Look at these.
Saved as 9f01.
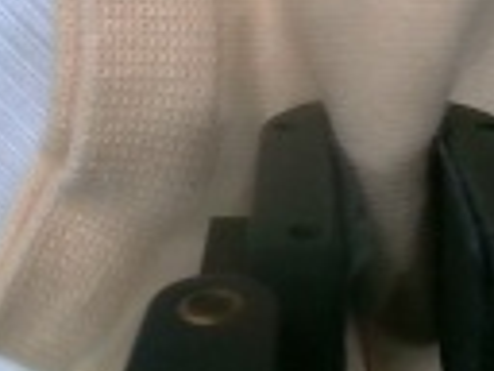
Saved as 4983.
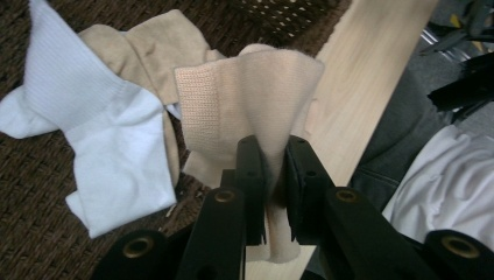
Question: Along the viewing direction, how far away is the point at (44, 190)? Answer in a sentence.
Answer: The point at (44, 190) has a depth from the camera of 228 millimeters.

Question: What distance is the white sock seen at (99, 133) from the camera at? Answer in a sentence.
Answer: From the viewpoint of this photo, the white sock seen at (99, 133) is 227 millimeters away.

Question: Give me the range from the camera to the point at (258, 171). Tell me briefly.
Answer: The depth of the point at (258, 171) is 81 millimeters.

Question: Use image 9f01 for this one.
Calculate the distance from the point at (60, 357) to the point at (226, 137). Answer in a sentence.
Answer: Taking depth into account, the point at (60, 357) and the point at (226, 137) are 32 millimeters apart.

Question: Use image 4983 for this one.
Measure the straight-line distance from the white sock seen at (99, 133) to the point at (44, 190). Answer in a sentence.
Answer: A straight line from the white sock seen at (99, 133) to the point at (44, 190) would be 73 millimeters long.

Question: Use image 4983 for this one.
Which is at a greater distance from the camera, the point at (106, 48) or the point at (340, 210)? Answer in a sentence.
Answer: Between the point at (106, 48) and the point at (340, 210), the one lying at greater depth is the point at (106, 48).

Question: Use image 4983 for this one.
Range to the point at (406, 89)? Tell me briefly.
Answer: The point at (406, 89) sits 414 millimeters from the camera.

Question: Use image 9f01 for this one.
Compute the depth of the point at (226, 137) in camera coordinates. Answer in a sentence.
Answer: The camera is separated from the point at (226, 137) by 93 millimeters.

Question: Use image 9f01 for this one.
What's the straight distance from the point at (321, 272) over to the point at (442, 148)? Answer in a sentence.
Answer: distance from the point at (321, 272) to the point at (442, 148) is roughly 25 millimeters

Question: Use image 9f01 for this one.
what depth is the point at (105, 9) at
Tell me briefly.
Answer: The depth of the point at (105, 9) is 98 millimeters.

